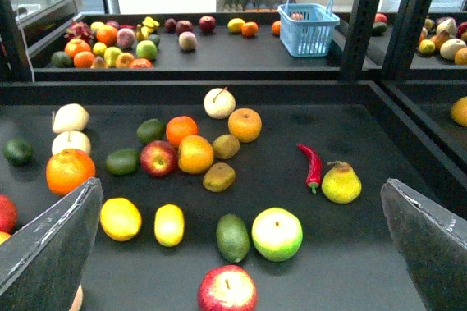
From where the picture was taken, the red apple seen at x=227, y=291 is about 441 mm away.
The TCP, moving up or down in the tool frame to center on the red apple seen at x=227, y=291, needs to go 356 mm down.
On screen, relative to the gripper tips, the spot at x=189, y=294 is lower.
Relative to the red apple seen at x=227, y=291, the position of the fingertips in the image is higher.
